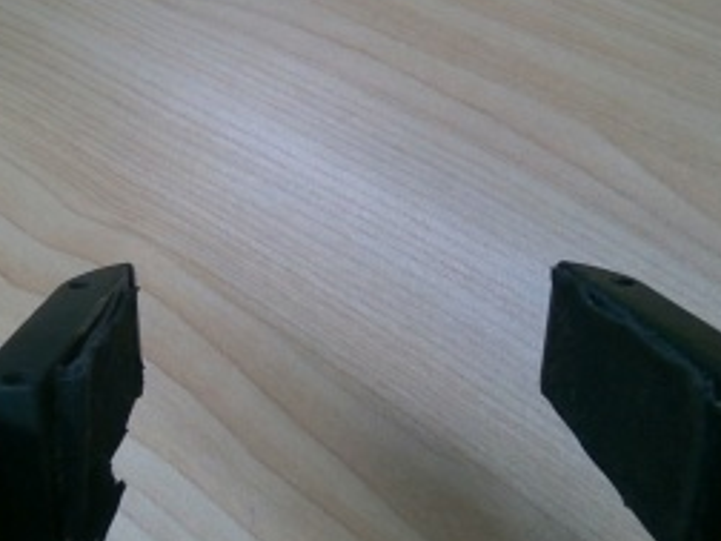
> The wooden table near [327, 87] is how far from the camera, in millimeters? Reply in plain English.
The wooden table near [327, 87] appears at a camera distance of 189 mm.
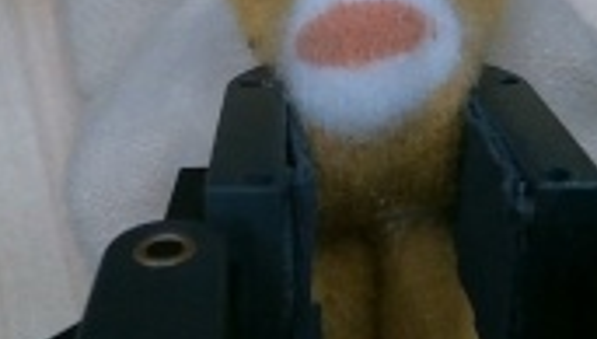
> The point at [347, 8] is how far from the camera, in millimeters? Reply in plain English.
The point at [347, 8] appears at a camera distance of 76 mm.
